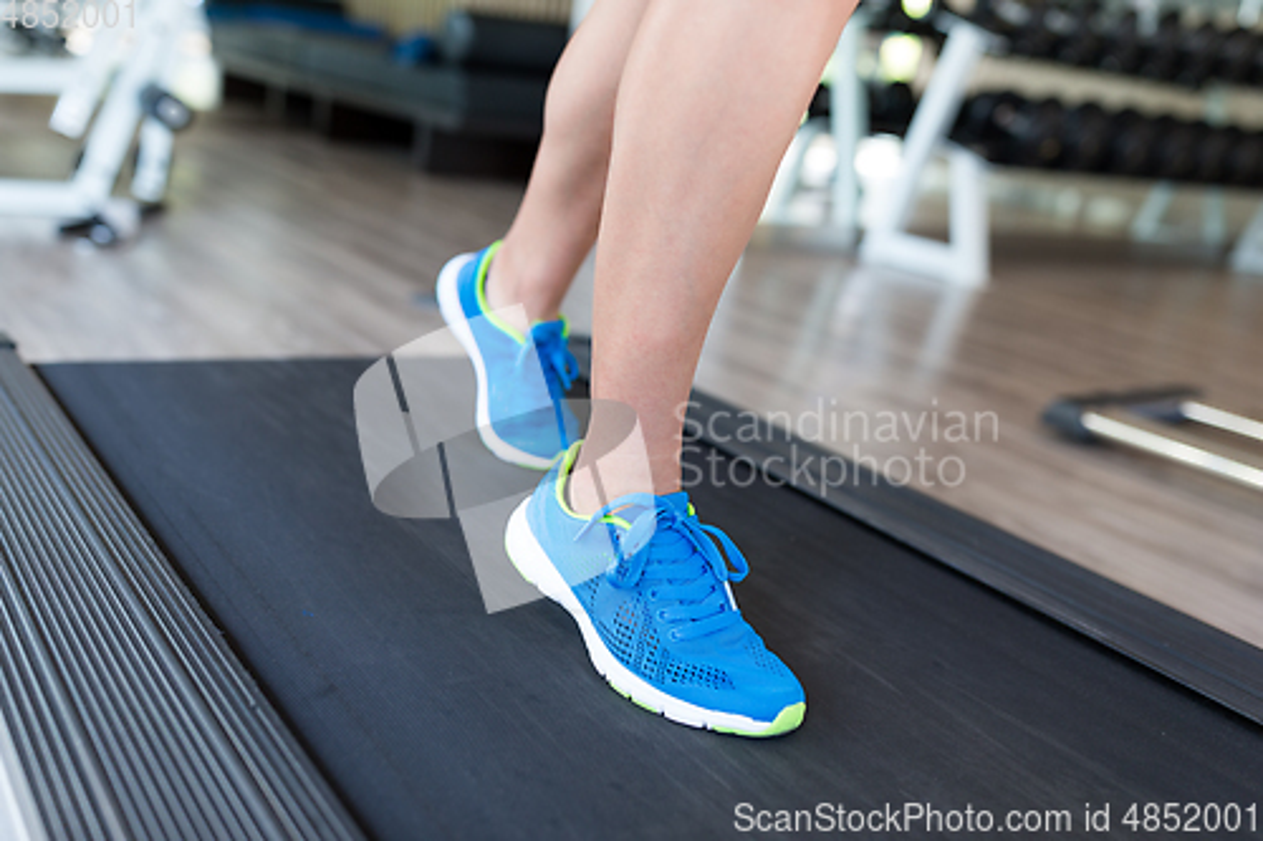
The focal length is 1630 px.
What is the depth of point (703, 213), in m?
1.072
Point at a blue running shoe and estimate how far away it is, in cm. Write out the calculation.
Pixel: (655, 607)
Opposite edges: (534, 493), (789, 731)
Apparent size = sqrt((789 - 534)^2 + (731 - 493)^2) = 349 px
True size ≈ 23.6 cm
Distance = focal length * true size / apparent size = 1630 * 23.6 / 349 = 110.2 cm
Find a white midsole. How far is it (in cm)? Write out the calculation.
Pixel: (592, 640)
Opposite edges: (506, 539), (759, 731)
Apparent size = sqrt((759 - 506)^2 + (731 - 539)^2) = 318 px
True size ≈ 22.8 cm
Distance = focal length * true size / apparent size = 1630 * 22.8 / 318 = 116.9 cm
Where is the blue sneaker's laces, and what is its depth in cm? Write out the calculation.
Pixel: (675, 564)
Opposite edges: (615, 501), (733, 622)
Apparent size = sqrt((733 - 615)^2 + (622 - 501)^2) = 169 px
True size ≈ 11.5 cm
Distance = focal length * true size / apparent size = 1630 * 11.5 / 169 = 110.9 cm
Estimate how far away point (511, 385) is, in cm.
136.6
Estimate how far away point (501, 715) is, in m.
1.043
